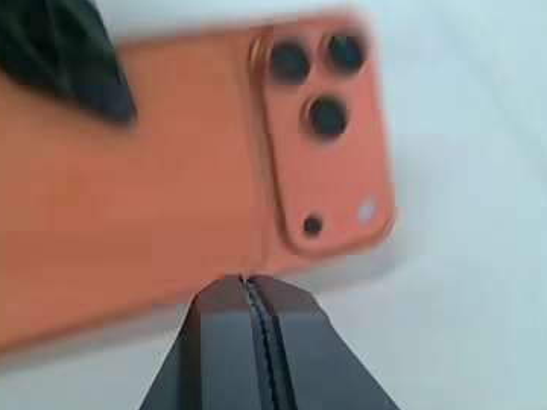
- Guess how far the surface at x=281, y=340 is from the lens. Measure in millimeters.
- Approx. 71 millimeters
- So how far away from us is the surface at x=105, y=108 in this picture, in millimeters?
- Approx. 155 millimeters
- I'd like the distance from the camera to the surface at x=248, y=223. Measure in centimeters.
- Approx. 17.7 centimeters
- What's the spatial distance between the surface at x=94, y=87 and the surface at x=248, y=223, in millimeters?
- Approx. 58 millimeters
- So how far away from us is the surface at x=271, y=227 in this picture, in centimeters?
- Approx. 18.1 centimeters
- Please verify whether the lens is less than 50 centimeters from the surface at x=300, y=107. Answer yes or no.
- Yes
